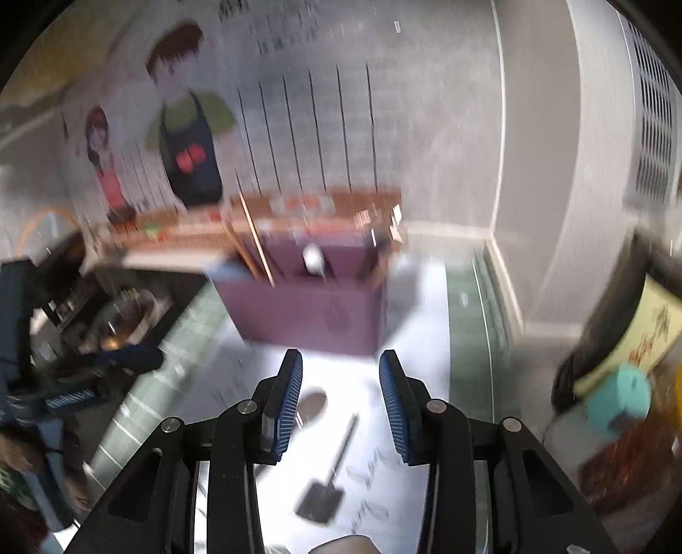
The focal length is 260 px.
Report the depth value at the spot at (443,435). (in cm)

Roughly 6.2 centimetres from the viewpoint.

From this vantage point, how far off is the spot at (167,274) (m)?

Roughly 0.484 metres from the viewpoint.

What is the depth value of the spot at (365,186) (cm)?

Depth: 37.3 centimetres.

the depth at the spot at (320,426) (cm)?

It's roughly 23.1 centimetres from the lens.

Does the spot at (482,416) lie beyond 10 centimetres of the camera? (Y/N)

Y.

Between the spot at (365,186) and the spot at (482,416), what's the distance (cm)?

Straight line: 34.2 centimetres.

